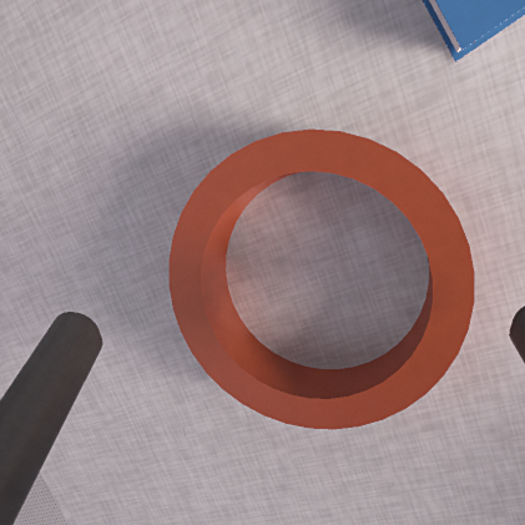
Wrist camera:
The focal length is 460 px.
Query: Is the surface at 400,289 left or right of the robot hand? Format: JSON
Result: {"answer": "right"}
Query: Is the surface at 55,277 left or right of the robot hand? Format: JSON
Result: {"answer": "left"}
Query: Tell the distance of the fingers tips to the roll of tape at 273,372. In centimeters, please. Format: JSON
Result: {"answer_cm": 5.5}
